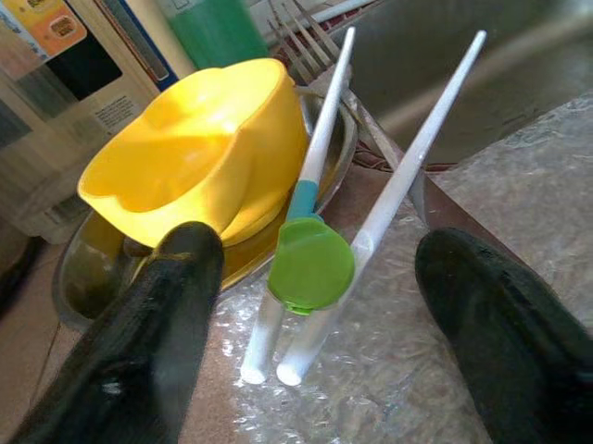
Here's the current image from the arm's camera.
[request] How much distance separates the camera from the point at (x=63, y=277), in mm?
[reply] ~179 mm
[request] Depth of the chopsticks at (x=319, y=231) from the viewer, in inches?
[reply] ~4.1 in
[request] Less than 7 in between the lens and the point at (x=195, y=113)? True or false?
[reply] false
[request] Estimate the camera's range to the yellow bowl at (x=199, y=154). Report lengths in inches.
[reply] ~8.7 in
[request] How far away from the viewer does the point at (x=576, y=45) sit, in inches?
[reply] ~17.1 in
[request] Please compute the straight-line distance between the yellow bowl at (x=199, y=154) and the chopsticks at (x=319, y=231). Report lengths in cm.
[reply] ~13.9 cm
